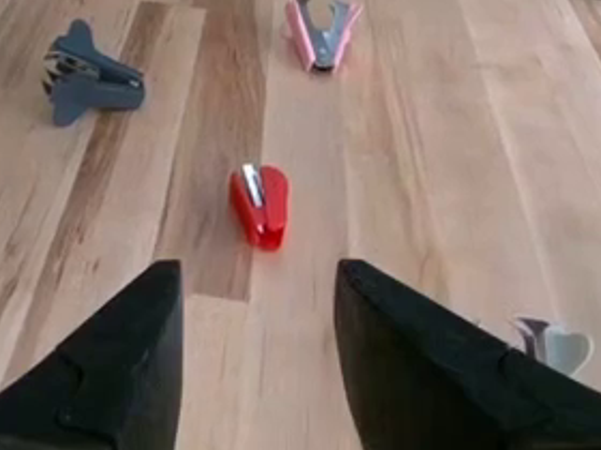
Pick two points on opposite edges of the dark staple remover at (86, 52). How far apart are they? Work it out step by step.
True size ≈ 5.1 cm
Endpoints: (79, 19), (100, 109)
Apparent size = √((100 - 79)² + (109 - 19)²) = 92 px
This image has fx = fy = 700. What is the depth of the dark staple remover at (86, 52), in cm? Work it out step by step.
Depth = focal length × true size / apparent size = 700 × 5.1 / 92 = 38.8 cm
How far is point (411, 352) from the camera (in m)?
0.075
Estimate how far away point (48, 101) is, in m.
0.373
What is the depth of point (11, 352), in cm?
26.1
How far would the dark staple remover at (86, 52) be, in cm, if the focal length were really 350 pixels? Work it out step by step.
Depth = focal length × true size / apparent size = 350 × 5.1 / 92 = 19.4 cm
